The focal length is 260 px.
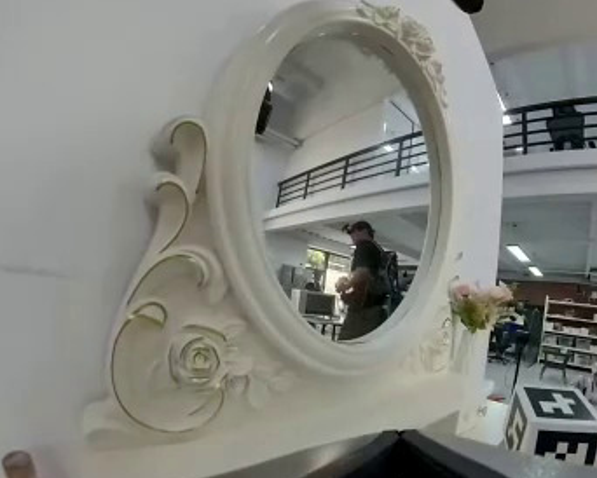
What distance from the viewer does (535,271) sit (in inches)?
155.08

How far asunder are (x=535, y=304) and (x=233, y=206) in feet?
20.748

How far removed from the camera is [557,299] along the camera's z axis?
359.9 centimetres

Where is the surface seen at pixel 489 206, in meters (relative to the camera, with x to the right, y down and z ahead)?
(0.670, -0.152, 0.802)

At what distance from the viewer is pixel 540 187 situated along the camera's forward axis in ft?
6.863

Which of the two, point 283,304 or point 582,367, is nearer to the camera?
point 283,304

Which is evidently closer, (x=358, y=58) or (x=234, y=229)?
(x=234, y=229)

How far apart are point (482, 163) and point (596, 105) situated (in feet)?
11.034

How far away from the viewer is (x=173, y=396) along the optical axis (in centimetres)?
24.4

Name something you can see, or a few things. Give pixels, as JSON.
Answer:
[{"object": "mirror", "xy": [356, 191]}]

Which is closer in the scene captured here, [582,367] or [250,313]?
[250,313]

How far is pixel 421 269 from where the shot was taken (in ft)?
1.825

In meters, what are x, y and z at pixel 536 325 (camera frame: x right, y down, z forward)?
(4.807, 1.607, 3.722)

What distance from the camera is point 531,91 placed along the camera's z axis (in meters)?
3.222

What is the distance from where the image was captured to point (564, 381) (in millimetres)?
2614

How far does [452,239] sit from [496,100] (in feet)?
3.189

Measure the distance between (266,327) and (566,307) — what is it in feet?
20.650

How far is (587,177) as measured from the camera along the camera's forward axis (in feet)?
5.437
